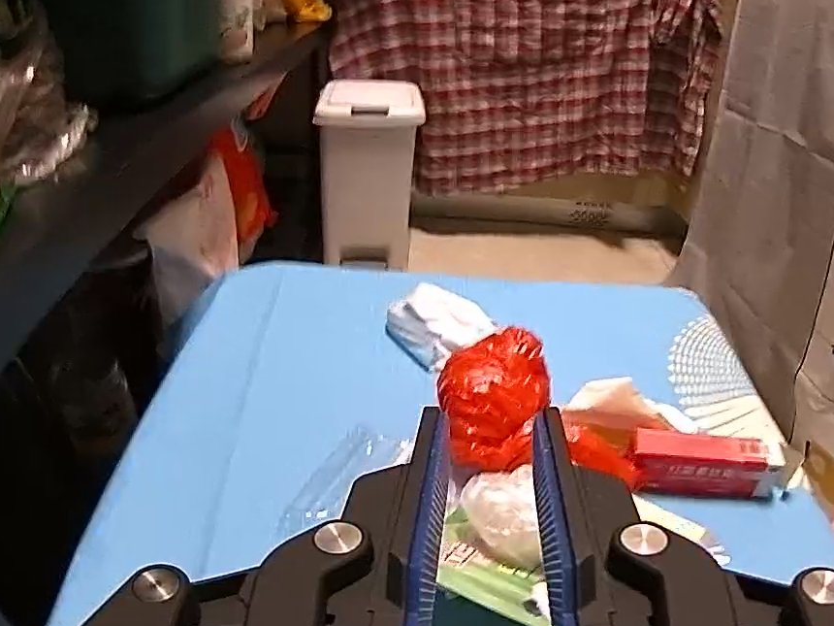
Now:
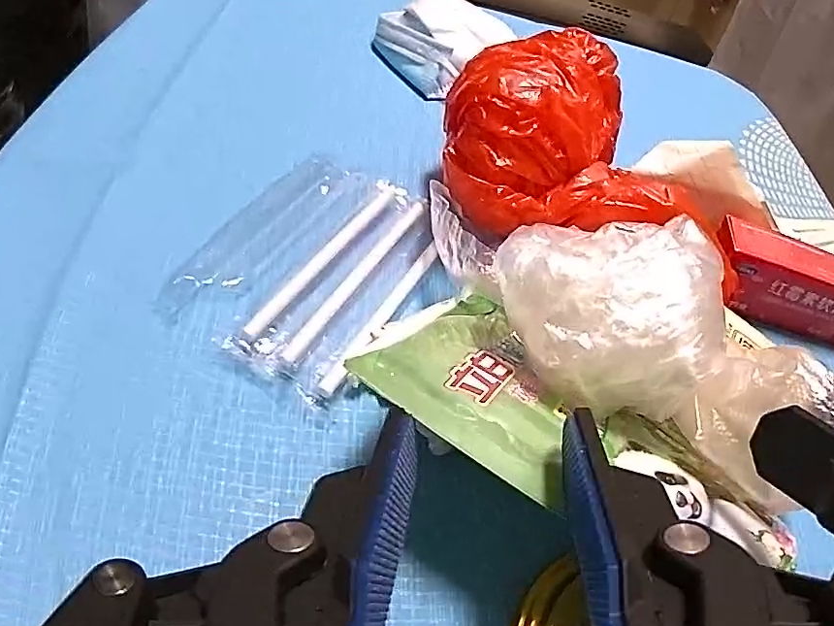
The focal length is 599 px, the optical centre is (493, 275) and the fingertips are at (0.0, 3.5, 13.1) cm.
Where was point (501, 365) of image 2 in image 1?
[470, 547]
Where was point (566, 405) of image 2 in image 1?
[508, 563]
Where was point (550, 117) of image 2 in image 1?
[496, 399]
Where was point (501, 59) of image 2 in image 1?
[465, 362]
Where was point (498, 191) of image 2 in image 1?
[471, 447]
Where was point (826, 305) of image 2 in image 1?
[715, 473]
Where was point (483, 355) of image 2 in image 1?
[461, 543]
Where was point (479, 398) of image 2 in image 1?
[458, 565]
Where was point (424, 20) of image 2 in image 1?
[418, 312]
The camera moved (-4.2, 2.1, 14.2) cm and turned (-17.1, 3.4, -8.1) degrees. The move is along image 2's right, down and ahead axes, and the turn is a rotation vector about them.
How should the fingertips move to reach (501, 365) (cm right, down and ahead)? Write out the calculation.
In image 1: (470, 547)
Lens distortion: too large to triangulate
Depth ≈ 14.2 cm
Right of the camera = (x − centre x) × depth / focal length = (501 − 493) × 14.2 / 599 = 0.2 cm
Down from the camera = (y − centre y) × depth / focal length = (365 − 275) × 14.2 / 599 = 2.1 cm
From the fingertips = (right, down, depth) − fingertips = (0.2, 2.1, 14.2) − (0.0, 3.5, 13.1) = (0.2, -1.4, 1.1) cm
Would closing now pinch that exact spot? maybe
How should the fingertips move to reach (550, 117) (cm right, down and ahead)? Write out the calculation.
In image 1: (496, 399)
Lens distortion: small
Without the rotation = (496, 399) rotated by (17.1, -3.4, 8.1) degrees = (456, 216)
Parallax in y = 216 − 117 = 99 px
Pixels from centre = 216 − 275 = -59 px
Depth = (focal length × move down − pixels from centre × move ahead) / parallax = (599 × 2.1 − (-59) × 14.2) / 99 = (1257.9 − (-837.8)) / 99 = 2095.7 / 99 = 21.2 cm
Right of the camera = (x − centre x) × depth / focal length = (550 − 493) × 21.2 / 599 = 2.0 cm
Down from the camera = (y − centre y) × depth / focal length = (117 − 275) × 21.2 / 599 = -5.6 cm
From the fingertips = (right, down, depth) − fingertips = (2.0, -5.6, 21.2) − (0.0, 3.5, 13.1) = (2.0, -9.1, 8.1) cm
Would closing now pinch that exact spot? no
